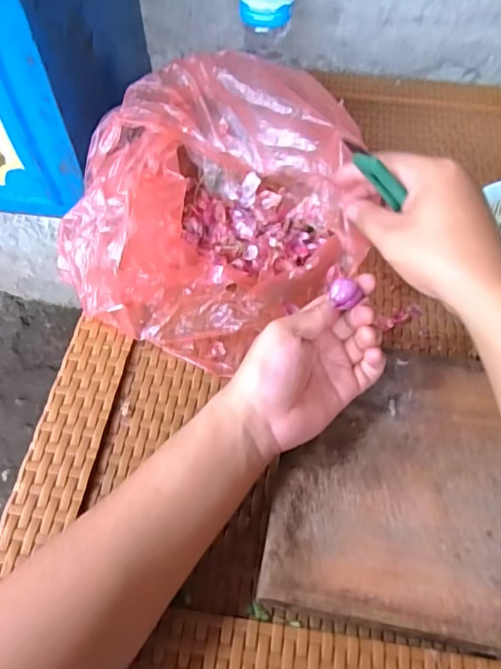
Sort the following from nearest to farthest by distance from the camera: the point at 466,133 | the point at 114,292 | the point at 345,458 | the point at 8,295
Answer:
the point at 345,458
the point at 114,292
the point at 466,133
the point at 8,295

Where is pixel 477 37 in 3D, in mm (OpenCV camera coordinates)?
(323, -422, 750)

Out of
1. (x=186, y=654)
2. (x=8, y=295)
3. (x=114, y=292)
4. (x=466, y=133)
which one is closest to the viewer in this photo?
(x=186, y=654)

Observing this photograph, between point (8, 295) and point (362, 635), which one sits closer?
point (362, 635)

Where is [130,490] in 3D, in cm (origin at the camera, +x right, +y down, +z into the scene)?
(-8.2, 10.7, 36.2)

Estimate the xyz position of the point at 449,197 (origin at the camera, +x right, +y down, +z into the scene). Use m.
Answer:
(0.128, -0.088, 0.339)

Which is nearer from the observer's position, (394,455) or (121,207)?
(394,455)

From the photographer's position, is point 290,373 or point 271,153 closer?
point 290,373

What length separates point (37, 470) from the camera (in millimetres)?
439

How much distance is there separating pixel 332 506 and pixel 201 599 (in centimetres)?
12.0

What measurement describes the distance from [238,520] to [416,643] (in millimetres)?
155

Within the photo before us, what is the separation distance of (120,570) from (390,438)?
235 millimetres

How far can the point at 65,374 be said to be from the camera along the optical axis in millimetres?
491

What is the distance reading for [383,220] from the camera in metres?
0.374

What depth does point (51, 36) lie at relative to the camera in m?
0.524

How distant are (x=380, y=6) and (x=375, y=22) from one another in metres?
0.021

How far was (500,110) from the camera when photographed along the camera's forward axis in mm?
757

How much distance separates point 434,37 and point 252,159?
15.72 inches

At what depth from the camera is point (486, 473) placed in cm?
42.8

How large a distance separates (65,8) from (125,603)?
0.558m

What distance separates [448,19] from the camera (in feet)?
2.423

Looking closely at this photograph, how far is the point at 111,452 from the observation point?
1.496 ft

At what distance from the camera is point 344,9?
0.745 meters
